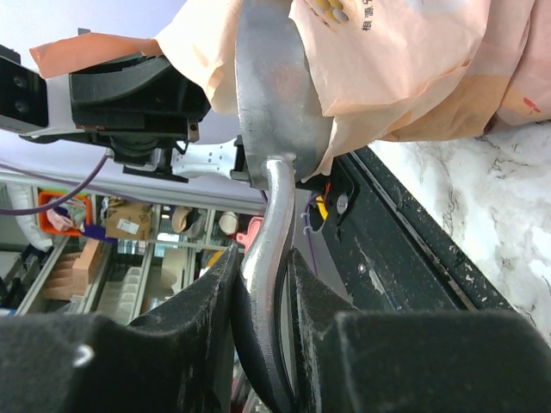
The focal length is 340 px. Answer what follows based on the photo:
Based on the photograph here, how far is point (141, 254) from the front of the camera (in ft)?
9.227

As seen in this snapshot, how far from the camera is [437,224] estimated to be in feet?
1.008

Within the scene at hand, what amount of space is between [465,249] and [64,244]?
2767mm

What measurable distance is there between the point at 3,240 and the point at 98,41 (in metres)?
3.112

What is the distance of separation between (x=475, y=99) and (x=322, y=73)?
12.5cm

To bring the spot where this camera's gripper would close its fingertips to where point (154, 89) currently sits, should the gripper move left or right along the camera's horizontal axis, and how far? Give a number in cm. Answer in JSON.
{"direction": "left", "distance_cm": 8.7}

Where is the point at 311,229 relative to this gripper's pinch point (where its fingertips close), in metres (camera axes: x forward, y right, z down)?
(0.435, 0.064, 0.017)

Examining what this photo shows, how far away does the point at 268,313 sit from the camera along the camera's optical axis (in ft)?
0.338

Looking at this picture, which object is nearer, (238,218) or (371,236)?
(371,236)

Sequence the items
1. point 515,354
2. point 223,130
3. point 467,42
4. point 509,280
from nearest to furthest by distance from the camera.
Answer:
point 515,354, point 467,42, point 509,280, point 223,130

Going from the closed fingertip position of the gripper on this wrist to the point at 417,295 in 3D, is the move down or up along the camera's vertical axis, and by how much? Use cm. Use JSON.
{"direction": "down", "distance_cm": 6.2}

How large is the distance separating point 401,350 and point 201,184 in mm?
782

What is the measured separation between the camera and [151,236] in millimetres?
2504

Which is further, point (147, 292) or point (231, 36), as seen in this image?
point (147, 292)

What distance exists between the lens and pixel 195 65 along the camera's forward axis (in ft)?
0.574

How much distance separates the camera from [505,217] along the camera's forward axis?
237 millimetres

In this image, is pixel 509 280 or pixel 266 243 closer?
pixel 266 243

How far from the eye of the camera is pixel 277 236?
0.398 ft

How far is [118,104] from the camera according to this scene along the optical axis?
0.823 ft

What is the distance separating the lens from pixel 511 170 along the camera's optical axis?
0.237 m

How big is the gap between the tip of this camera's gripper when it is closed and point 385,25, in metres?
0.122

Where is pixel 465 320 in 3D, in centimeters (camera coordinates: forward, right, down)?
(3.3, 1.9, 1.1)

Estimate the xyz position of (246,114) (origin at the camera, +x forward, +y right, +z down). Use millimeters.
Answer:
(134, -12, -37)

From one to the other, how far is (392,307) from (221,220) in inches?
95.65

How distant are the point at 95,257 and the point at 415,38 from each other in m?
2.633

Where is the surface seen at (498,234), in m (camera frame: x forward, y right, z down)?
(0.241, 0.159, 0.019)

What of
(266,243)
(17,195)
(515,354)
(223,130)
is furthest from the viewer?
(17,195)
